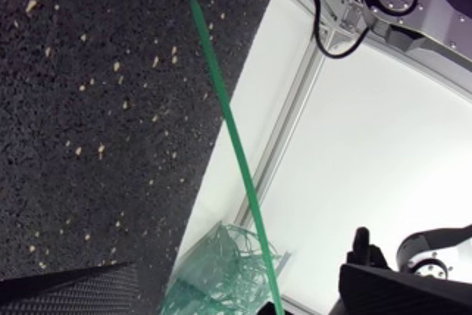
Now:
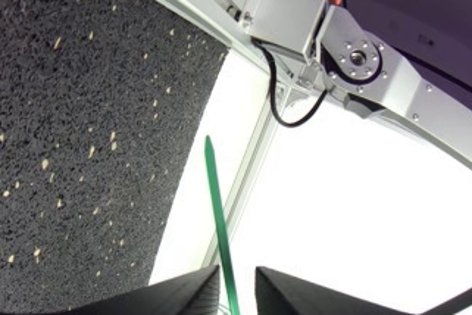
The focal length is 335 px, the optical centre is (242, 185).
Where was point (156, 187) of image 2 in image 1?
[208, 106]
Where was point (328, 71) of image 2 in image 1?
[370, 6]
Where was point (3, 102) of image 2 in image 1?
[88, 8]
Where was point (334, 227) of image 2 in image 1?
[372, 168]
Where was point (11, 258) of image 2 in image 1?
[78, 150]
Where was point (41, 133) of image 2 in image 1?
[116, 38]
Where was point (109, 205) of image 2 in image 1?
[167, 115]
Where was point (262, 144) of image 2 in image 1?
[305, 84]
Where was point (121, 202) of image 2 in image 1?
[177, 114]
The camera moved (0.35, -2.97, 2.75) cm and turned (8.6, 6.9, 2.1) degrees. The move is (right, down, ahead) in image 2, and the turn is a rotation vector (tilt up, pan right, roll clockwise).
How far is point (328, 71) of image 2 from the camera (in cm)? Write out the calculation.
Match in image 1: (370, 6)
Lens distortion: too large to triangulate
Depth by eye ≈ 27.1 cm
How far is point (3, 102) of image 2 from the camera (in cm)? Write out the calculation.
Match in image 1: (88, 8)
Lens distortion: too large to triangulate
Depth by eye ≈ 11.0 cm
